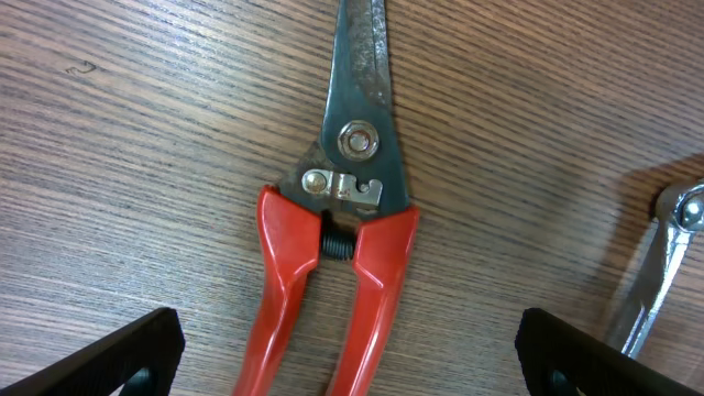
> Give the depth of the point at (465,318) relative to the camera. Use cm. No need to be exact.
Approximately 14 cm.
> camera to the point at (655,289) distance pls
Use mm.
Approximately 125 mm.
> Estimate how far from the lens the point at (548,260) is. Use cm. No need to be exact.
Approximately 13 cm.
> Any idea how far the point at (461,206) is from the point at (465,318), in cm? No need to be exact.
Approximately 5 cm.
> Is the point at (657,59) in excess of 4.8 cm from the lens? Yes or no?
Yes.
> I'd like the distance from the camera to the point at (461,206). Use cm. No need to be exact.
Approximately 13 cm.
